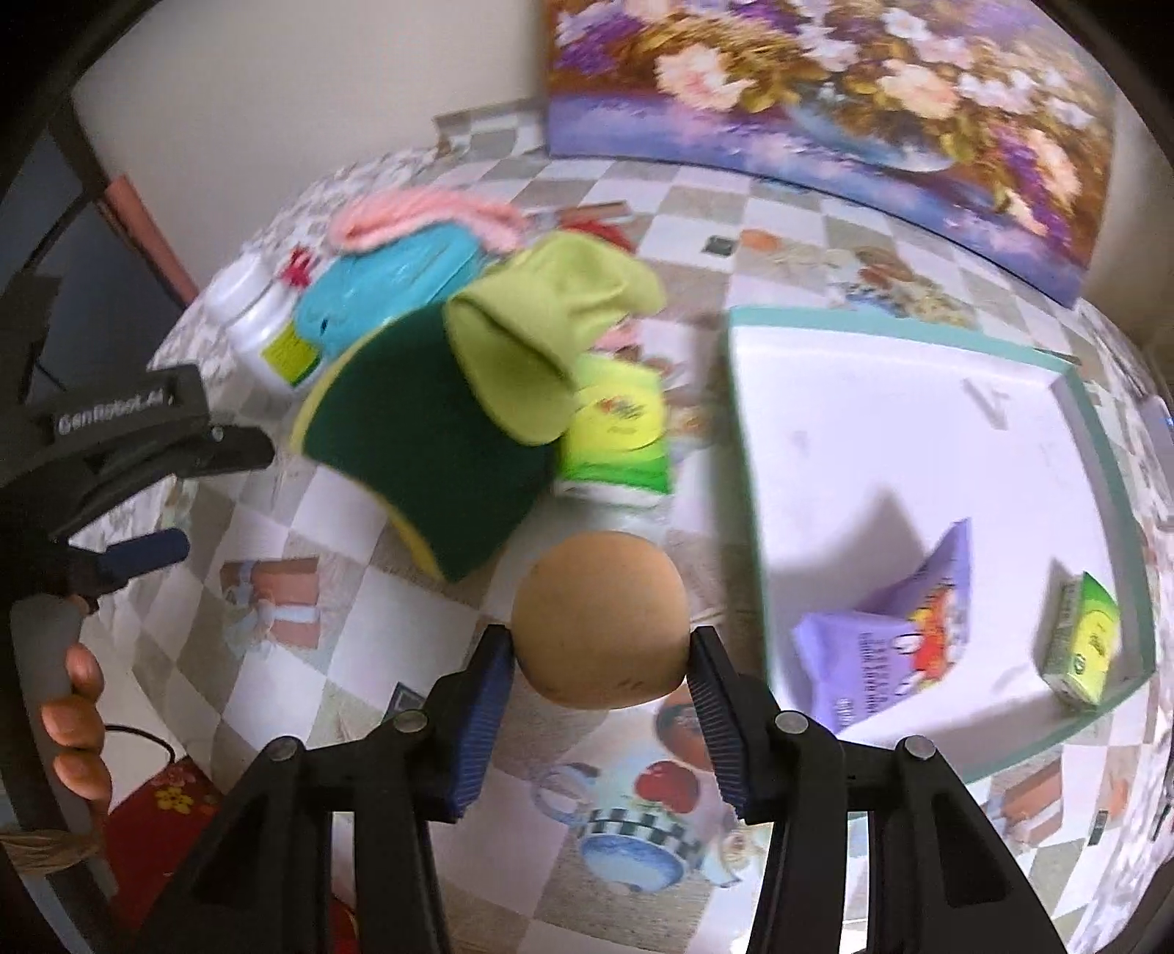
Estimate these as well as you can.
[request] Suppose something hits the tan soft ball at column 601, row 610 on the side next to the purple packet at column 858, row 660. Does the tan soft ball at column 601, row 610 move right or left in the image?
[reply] Left.
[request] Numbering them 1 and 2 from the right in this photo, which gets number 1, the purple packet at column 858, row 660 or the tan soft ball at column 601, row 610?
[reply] The purple packet.
